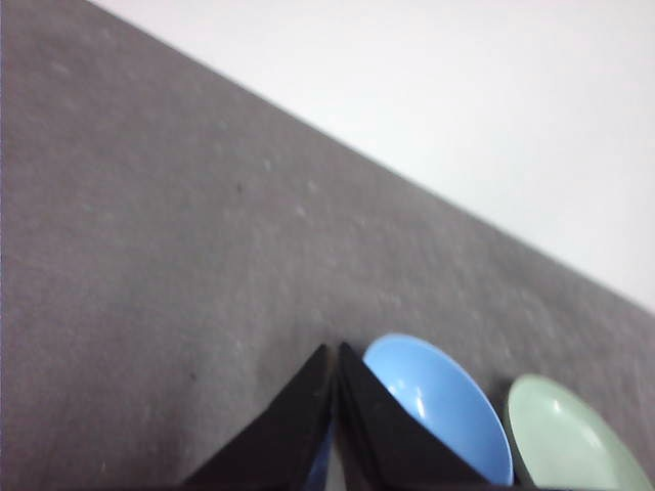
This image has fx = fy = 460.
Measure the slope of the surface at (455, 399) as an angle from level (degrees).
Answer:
60
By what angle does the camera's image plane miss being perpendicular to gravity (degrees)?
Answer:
59
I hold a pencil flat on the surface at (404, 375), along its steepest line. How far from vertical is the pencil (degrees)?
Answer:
29
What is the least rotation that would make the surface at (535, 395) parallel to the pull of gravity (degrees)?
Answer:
50
